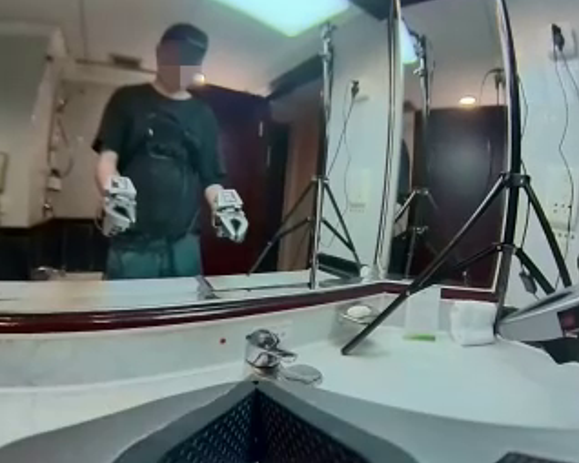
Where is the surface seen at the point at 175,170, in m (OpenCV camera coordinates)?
(-0.428, -0.237, 0.979)

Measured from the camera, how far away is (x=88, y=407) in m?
0.291

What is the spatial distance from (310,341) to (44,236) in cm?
183.3

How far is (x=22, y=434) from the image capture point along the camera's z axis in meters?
0.199

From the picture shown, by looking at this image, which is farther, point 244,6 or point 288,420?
point 244,6

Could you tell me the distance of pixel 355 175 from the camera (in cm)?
115.0

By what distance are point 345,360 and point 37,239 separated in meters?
1.857

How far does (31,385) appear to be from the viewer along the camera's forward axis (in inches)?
11.02

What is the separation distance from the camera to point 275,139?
2.215m

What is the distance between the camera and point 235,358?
19.39 inches

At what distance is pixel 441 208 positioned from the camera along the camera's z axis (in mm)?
947

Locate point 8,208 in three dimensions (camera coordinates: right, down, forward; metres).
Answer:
(-1.583, -0.152, 1.096)

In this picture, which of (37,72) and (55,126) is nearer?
(37,72)

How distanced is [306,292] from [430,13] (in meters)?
1.221

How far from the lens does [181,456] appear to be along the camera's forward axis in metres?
0.057

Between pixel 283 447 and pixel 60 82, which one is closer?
pixel 283 447

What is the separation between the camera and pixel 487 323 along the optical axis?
0.661 m

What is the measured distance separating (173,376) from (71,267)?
5.499ft

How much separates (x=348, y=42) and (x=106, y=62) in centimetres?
161.1

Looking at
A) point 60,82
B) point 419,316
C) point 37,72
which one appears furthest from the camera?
point 60,82

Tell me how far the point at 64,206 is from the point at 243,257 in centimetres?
127.4

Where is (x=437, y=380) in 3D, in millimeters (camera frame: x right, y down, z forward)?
(302, 289, 482)

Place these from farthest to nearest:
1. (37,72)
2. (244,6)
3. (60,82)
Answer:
(60,82), (37,72), (244,6)
